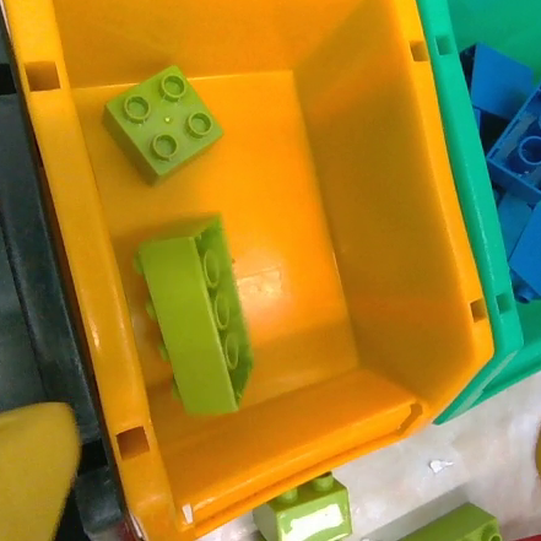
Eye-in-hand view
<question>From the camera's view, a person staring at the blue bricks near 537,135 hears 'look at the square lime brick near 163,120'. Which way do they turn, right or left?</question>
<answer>Left</answer>
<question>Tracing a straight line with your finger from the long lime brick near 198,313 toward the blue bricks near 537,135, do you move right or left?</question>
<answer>Right</answer>
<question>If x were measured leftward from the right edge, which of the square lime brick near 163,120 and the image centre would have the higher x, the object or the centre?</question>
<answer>The object</answer>
